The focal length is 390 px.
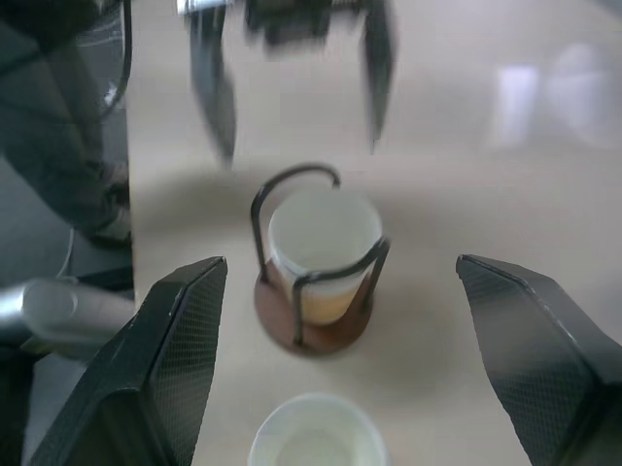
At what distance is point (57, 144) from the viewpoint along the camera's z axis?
0.885 metres

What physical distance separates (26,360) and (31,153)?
0.659 metres

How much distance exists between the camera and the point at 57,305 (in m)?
0.429

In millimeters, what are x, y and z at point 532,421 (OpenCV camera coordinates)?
(42, 36, 71)

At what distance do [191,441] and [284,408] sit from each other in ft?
0.523

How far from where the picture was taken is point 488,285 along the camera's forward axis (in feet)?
0.287

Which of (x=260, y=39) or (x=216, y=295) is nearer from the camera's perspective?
(x=216, y=295)

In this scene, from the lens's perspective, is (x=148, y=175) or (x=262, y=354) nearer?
(x=262, y=354)

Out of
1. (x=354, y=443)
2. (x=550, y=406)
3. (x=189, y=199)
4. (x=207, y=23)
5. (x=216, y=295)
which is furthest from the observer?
(x=189, y=199)

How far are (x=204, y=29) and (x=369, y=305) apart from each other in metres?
0.246

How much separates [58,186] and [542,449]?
3.705ft

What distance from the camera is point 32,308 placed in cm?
40.5

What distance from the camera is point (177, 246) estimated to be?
0.365m

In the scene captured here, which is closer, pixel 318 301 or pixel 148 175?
pixel 318 301

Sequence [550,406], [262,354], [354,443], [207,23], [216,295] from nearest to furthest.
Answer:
1. [550,406]
2. [216,295]
3. [207,23]
4. [354,443]
5. [262,354]

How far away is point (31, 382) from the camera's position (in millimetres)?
395

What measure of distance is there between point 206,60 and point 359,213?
0.455 feet

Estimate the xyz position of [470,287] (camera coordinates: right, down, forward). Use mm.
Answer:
(42, 14, 97)

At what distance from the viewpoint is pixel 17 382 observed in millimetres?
366

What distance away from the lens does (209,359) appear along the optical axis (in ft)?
0.282

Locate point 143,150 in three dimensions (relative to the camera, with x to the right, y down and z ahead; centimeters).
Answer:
(-18.3, -9.2, 43.0)

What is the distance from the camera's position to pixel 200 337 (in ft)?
0.262
